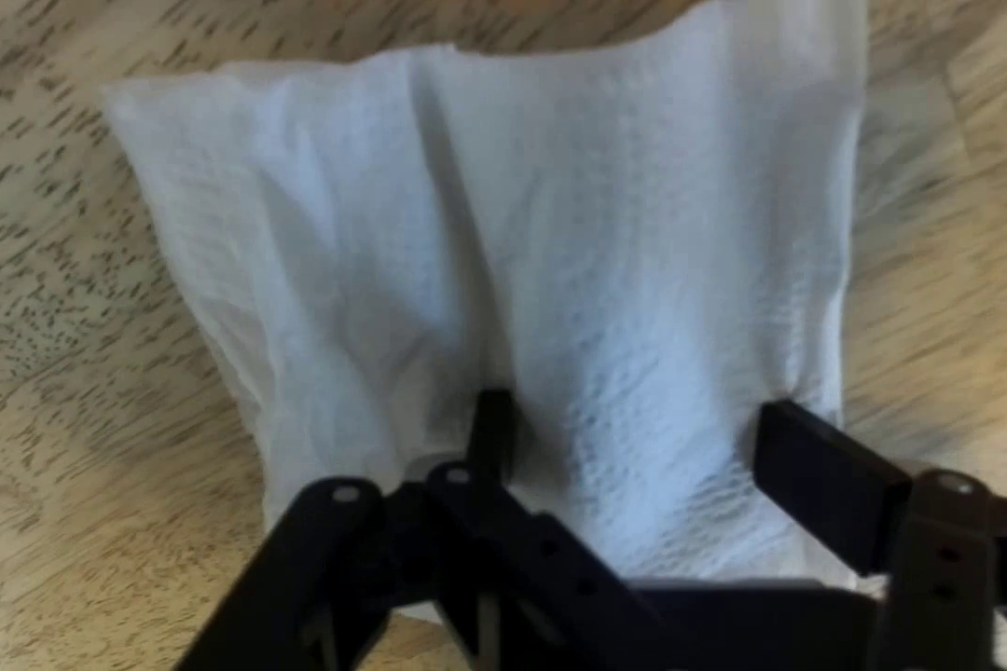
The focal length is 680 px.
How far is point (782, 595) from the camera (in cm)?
9.4
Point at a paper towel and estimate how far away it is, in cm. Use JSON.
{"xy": [461, 222], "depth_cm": 14.0}
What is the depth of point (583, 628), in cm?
7.8
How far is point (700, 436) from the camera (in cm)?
15.5
